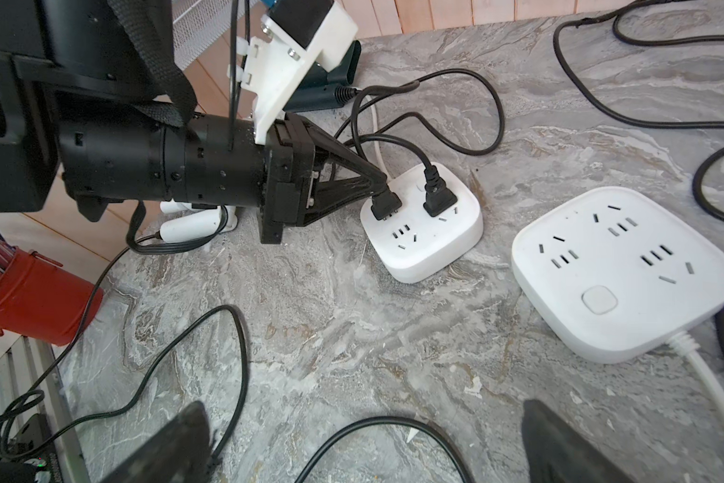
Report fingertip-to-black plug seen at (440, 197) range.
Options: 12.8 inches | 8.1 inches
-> 8.1 inches
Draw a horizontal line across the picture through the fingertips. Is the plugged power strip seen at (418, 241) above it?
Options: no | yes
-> yes
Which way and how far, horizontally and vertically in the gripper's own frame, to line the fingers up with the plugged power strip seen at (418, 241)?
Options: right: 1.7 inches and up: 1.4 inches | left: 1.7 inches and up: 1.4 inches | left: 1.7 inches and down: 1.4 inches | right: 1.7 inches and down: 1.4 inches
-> right: 1.7 inches and down: 1.4 inches
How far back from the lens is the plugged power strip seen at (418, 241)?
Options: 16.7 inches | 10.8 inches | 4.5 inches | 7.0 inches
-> 10.8 inches
